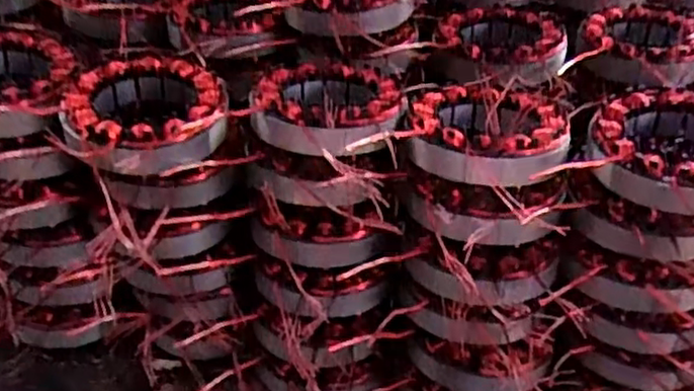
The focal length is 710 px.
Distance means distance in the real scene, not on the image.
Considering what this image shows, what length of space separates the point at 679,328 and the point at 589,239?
70 millimetres

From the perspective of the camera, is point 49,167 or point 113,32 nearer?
point 49,167

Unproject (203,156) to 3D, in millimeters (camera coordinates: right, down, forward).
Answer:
(-77, -21, 382)

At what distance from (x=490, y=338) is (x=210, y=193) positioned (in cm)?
17.6

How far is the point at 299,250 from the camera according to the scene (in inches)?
15.27

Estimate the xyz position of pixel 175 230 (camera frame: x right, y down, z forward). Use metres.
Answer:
(-0.096, 0.020, 0.400)

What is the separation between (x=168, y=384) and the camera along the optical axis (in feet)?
1.502

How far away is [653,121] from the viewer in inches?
15.39

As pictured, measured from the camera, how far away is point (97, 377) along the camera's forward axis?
459 millimetres

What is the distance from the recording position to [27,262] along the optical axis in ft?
1.422

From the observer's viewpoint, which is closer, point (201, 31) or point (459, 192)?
point (459, 192)

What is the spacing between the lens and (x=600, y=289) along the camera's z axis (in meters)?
0.388

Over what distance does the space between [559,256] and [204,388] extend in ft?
0.734

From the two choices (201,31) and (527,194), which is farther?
(201,31)

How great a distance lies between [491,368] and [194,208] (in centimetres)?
19.2

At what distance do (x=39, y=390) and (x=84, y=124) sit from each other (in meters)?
0.185

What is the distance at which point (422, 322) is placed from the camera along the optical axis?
1.335ft

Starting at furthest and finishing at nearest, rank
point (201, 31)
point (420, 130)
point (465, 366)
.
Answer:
point (201, 31), point (465, 366), point (420, 130)

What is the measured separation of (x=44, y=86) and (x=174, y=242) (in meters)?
0.111

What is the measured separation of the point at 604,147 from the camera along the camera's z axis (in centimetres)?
36.3

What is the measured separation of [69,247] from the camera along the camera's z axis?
0.447 meters

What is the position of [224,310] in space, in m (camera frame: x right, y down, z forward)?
(-0.076, 0.071, 0.438)

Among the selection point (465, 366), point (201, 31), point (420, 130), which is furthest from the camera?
point (201, 31)
